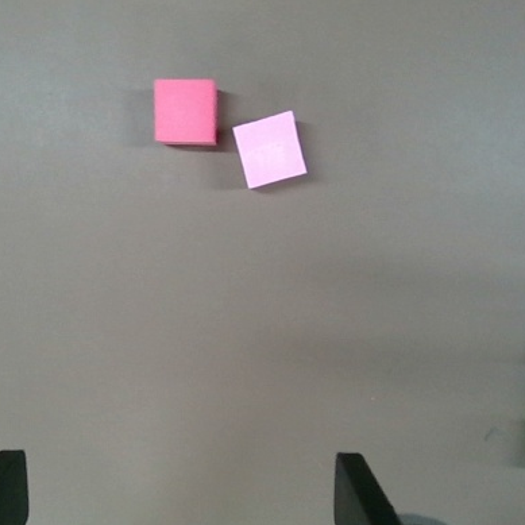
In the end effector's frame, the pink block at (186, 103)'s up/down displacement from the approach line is 21.1 centimeters up.
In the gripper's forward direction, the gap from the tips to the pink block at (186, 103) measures 37.3 centimeters.
